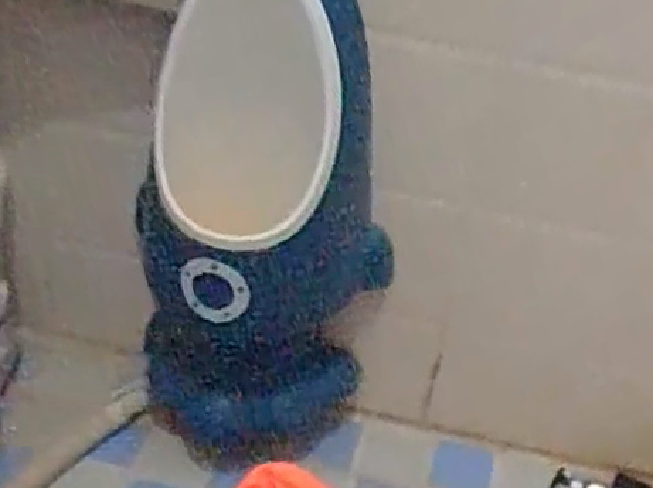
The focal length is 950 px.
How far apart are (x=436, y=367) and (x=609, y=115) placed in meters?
0.36

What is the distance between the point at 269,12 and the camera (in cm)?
87.9

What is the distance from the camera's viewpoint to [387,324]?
1.06 metres

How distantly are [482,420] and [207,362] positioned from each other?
32.9cm

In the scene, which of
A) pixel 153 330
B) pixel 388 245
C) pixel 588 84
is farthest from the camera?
pixel 153 330

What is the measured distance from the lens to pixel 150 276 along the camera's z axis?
1083 millimetres

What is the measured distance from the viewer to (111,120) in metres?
0.98

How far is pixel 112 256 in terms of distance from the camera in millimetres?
1085

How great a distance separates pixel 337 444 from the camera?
1094 mm

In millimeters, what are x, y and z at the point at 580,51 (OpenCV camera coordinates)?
(220, -166, 841)

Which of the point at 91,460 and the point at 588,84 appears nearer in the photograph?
the point at 588,84

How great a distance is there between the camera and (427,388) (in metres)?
1.09

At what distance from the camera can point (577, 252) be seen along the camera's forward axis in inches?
38.08

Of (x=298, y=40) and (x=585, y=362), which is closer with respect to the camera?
(x=298, y=40)

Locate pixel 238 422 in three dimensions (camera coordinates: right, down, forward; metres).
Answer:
(-0.104, 0.211, 1.113)

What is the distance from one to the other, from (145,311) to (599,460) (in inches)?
21.63

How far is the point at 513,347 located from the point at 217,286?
1.243 feet

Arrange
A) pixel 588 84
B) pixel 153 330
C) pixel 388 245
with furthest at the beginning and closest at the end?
pixel 153 330 > pixel 388 245 > pixel 588 84

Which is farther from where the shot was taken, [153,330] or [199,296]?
[153,330]

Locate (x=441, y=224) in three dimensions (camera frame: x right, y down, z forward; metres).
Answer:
(0.118, -0.020, 0.986)

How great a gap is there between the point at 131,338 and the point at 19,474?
198mm

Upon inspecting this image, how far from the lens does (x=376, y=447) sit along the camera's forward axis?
1081mm

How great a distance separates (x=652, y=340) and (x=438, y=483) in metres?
0.28
